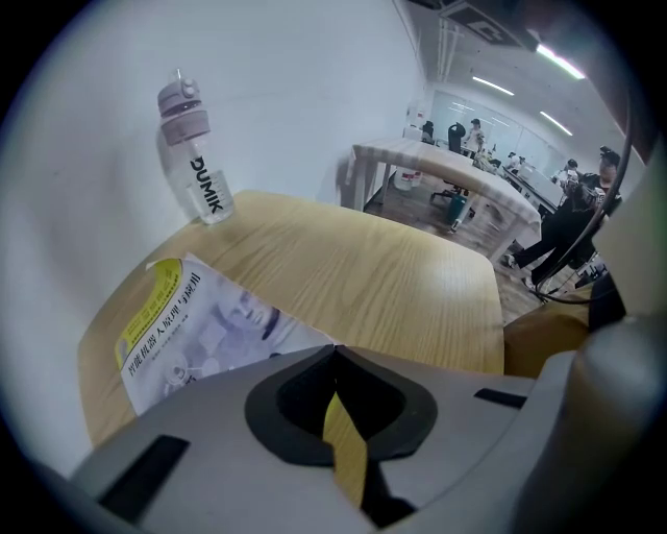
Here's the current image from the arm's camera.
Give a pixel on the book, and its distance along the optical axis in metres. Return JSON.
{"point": [198, 323], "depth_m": 0.131}
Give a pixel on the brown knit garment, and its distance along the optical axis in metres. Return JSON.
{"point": null, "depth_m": null}
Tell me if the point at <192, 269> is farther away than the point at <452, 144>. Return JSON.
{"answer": false}
